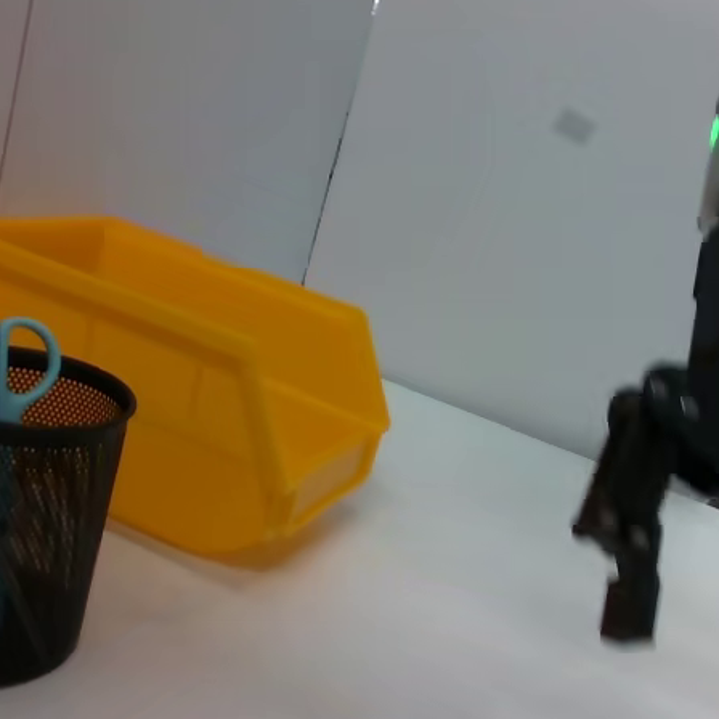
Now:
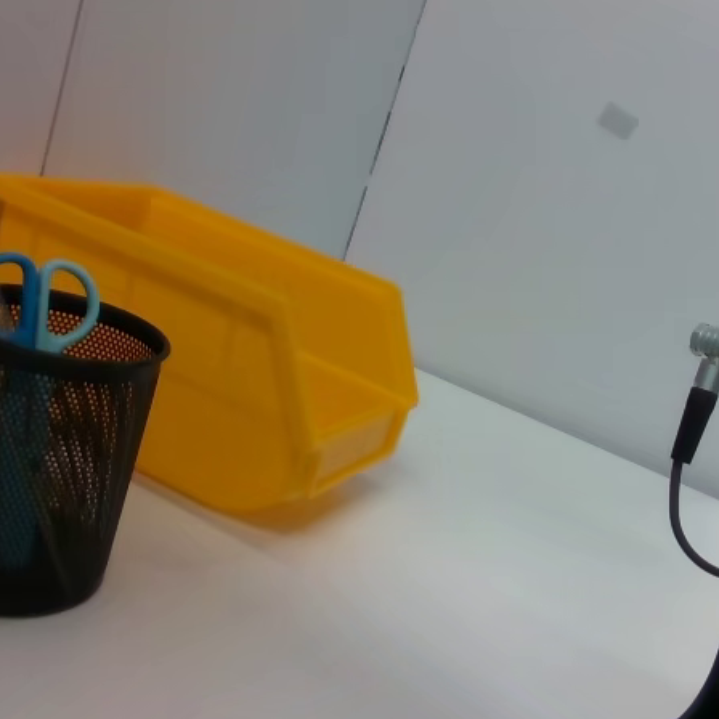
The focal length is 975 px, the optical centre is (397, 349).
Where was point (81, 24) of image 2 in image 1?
[26, 62]
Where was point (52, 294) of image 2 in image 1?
[11, 353]
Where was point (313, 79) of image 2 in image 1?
[267, 98]
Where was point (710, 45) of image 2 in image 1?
[661, 48]
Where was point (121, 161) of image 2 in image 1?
[74, 196]
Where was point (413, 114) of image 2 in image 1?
[369, 126]
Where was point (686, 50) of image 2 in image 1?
[638, 53]
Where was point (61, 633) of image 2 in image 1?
[39, 701]
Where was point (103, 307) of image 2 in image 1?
[64, 361]
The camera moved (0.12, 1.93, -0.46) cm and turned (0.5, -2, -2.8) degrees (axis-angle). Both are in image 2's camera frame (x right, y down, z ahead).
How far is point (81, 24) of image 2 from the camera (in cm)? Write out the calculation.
Same point in image 1: (26, 62)
Lens distortion: small
Without the rotation = (26, 62) rotated by (-0.5, 2, 2.8) degrees = (79, 58)
Shift in y = 58 - 24 = 34 px
Pixels from centre = 58 - 349 = -291 px
Depth = (focal length · move down - pixels from centre · move ahead) / shift = (975 · 1.93 - (-291) · (-0.46)) / 34 = (1881.75 - 133.86) / 34 = 1747.89 / 34 = 51.4 cm
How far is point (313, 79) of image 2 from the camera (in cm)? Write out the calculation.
Same point in image 1: (267, 98)
Lens distortion: small
Without the rotation = (267, 98) rotated by (-0.5, 2, 2.8) degrees = (314, 103)
Shift in y = 103 - 79 = 24 px
Pixels from centre = 103 - 349 = -246 px
Depth = (focal length · move down - pixels from centre · move ahead) / shift = (975 · 1.93 - (-246) · (-0.46)) / 24 = (1881.75 - 113.16) / 24 = 1768.59 / 24 = 73.7 cm
